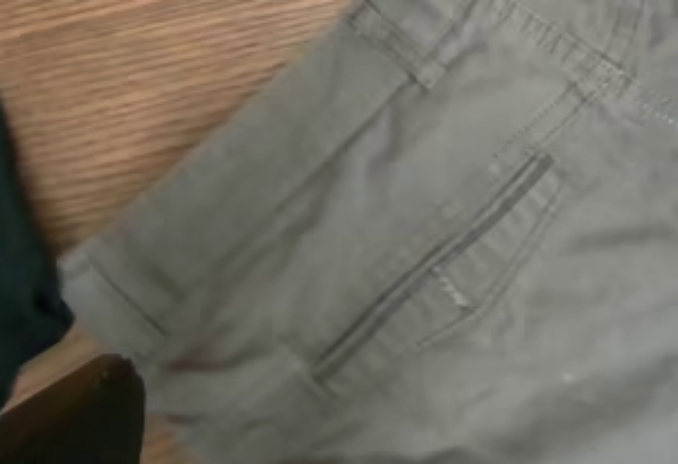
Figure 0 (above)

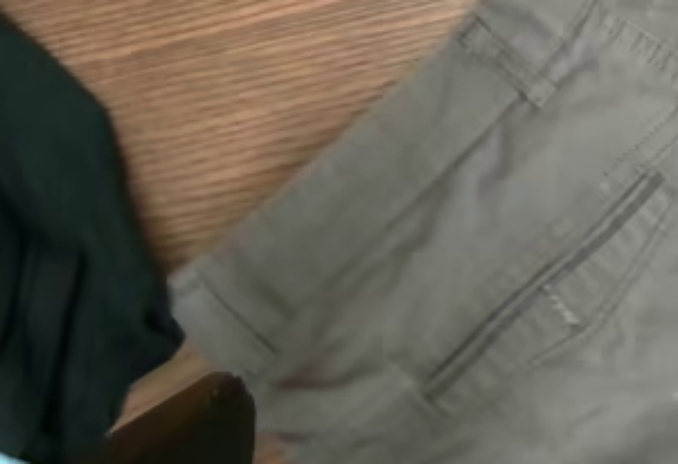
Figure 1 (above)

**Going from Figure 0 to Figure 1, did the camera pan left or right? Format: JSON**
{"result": "left"}

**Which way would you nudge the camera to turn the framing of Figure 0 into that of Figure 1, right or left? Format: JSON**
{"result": "left"}

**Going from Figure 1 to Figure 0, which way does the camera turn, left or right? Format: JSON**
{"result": "right"}

